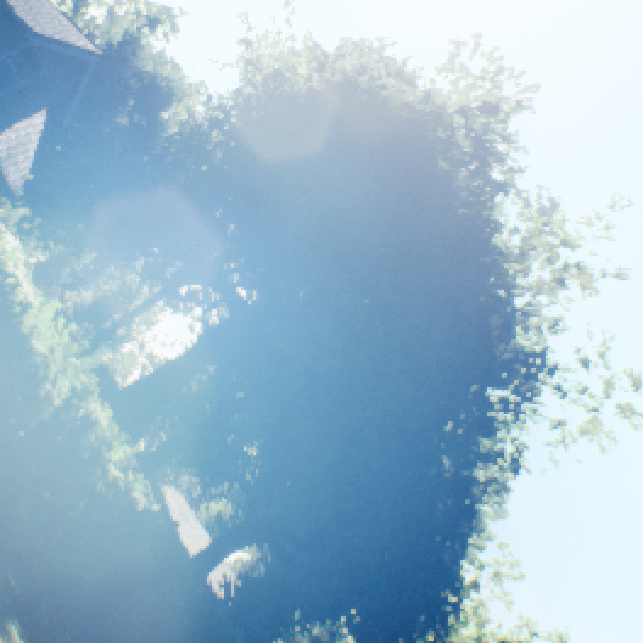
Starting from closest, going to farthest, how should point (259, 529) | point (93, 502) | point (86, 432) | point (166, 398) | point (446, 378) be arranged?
point (86, 432)
point (93, 502)
point (446, 378)
point (166, 398)
point (259, 529)

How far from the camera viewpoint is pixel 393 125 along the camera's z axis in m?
39.1

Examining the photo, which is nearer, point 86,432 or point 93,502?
point 86,432

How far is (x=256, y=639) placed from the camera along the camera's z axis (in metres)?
24.6

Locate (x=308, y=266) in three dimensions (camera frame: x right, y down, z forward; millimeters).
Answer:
(-806, -3043, 39939)

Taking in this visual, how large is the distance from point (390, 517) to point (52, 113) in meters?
35.8

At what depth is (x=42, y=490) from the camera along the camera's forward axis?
445 inches

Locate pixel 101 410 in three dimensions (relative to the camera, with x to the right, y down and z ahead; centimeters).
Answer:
(-319, 119, 1128)

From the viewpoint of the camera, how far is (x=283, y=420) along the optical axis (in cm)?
5072

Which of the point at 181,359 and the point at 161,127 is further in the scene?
the point at 161,127

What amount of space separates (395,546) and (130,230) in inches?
1036

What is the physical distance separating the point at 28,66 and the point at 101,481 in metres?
12.7

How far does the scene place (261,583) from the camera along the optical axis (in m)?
25.7

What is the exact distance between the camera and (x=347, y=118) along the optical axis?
1585 inches

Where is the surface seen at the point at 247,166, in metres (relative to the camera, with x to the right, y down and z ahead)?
(-4.58, -9.59, 46.38)

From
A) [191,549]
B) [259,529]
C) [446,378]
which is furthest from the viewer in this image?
[191,549]

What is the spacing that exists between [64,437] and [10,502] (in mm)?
1096

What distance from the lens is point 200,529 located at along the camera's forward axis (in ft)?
233

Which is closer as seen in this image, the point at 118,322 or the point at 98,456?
the point at 98,456

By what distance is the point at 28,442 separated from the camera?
1078 cm

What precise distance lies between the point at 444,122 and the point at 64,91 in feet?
83.2

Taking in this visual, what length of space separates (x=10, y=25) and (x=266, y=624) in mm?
18481

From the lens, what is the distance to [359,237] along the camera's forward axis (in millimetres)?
42433
